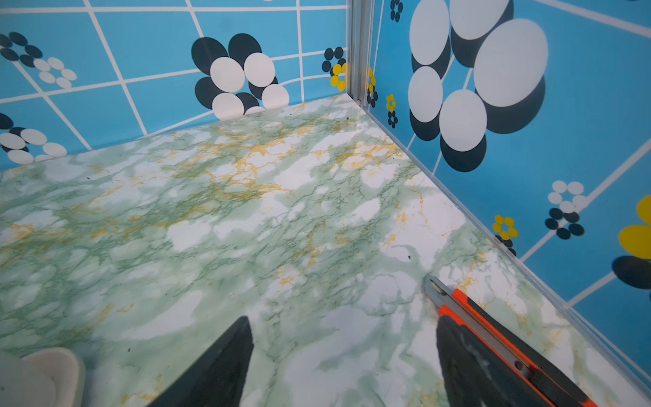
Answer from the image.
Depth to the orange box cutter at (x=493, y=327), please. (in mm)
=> 188 mm.
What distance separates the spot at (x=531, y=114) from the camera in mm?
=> 240 mm.
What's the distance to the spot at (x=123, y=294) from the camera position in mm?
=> 217 mm.
